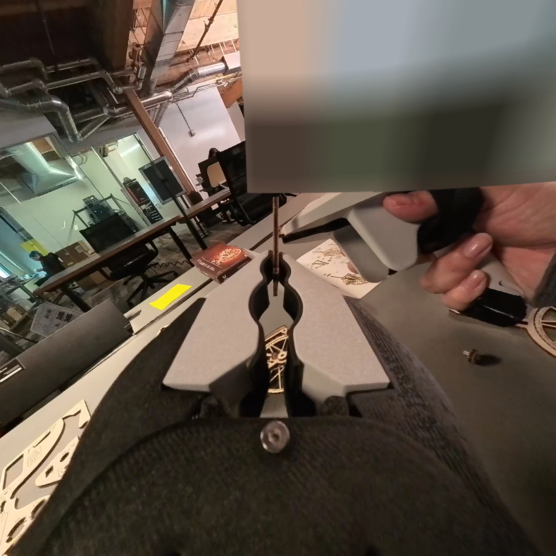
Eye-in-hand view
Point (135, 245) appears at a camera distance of 2.6 m.
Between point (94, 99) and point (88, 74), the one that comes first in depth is point (88, 74).
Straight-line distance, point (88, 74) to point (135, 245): 3.1 m.
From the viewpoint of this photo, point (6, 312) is 4.4 m away.
